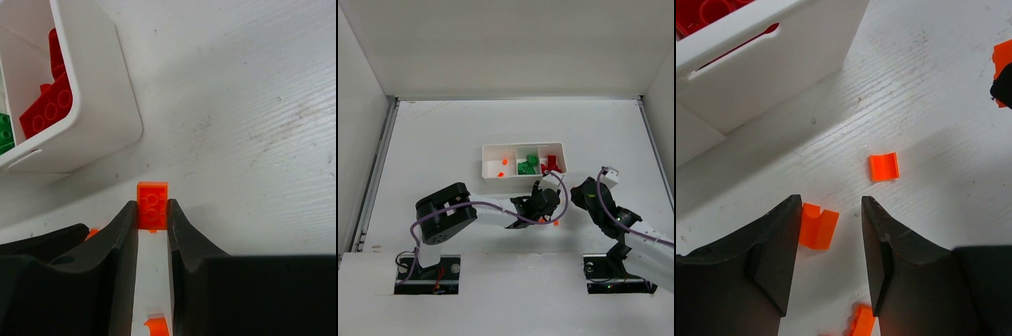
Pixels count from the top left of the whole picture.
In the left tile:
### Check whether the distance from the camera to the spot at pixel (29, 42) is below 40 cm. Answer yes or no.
Yes.

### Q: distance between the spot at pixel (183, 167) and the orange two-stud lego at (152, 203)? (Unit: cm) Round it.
8 cm.

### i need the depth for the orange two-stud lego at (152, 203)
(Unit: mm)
142 mm.

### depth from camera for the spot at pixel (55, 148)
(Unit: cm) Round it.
18 cm.

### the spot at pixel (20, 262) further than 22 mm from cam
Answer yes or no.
Yes.

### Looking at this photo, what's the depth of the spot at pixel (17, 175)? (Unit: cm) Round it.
22 cm.

